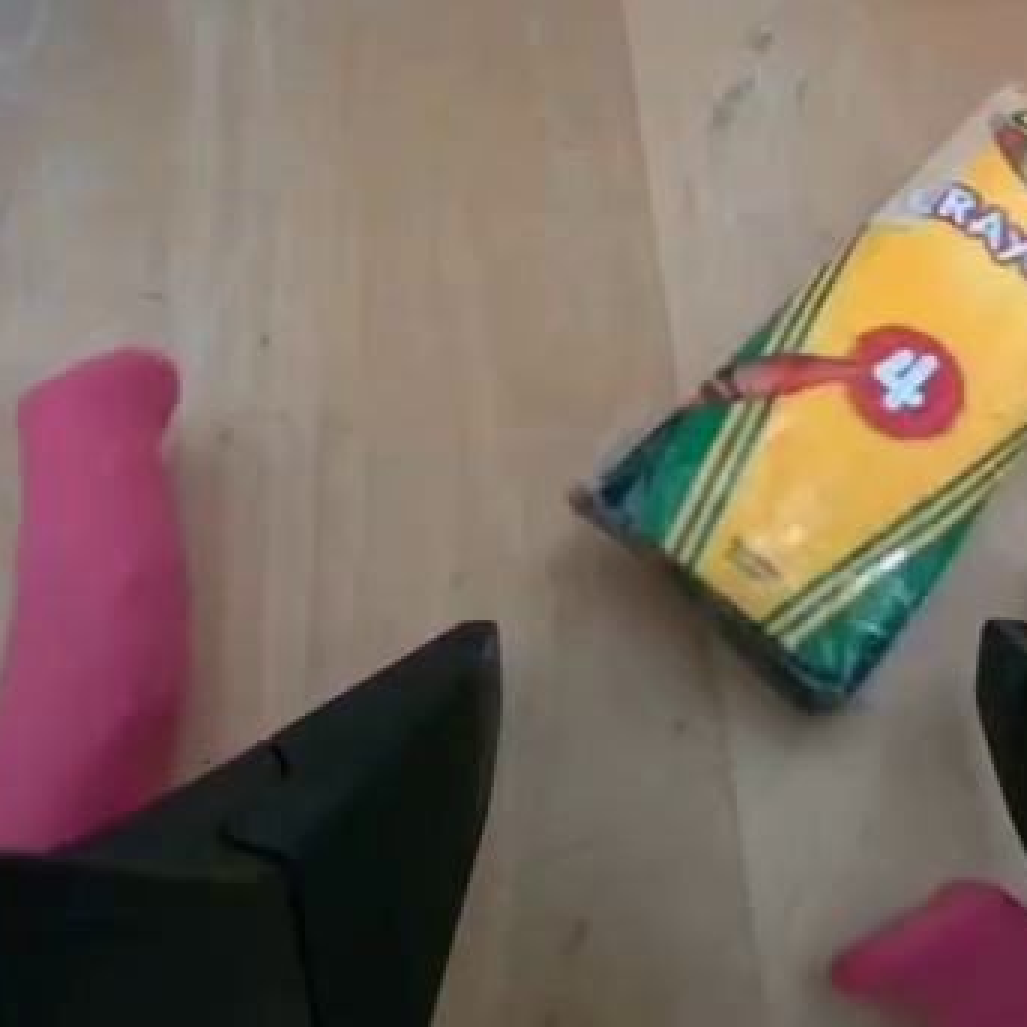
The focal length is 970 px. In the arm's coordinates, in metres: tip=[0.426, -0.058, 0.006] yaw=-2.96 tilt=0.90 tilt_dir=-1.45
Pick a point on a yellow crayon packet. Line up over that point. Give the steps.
Yellow crayon packet: at (884, 399)
Going straight down, the gripper lands at: (740, 654)
Gap right in the picture ~ 0.016 m
Gap up in the picture ~ 0.028 m
Picture right, in the arm's axes = (cos(yaw), sin(yaw)) = (cos(-2.96), sin(-2.96)) = (-0.984, -0.181)
Picture up, in the arm's axes = (-sin(yaw), cos(yaw)) = (0.181, -0.984)
Move = gap right * picture right + gap up * picture up = 0.016 * (-0.984, -0.181) + 0.028 * (0.181, -0.984) = (-0.011, -0.030) m
Goal = tip + move = (0.426, -0.058) + (-0.011, -0.030) = (0.415, -0.088) m
Length of the move = sqrt((-0.011)**2 + (-0.030)**2) = 0.032 m
Already lined up (within 0.02 m)? 0.032 >= 0.02, so no
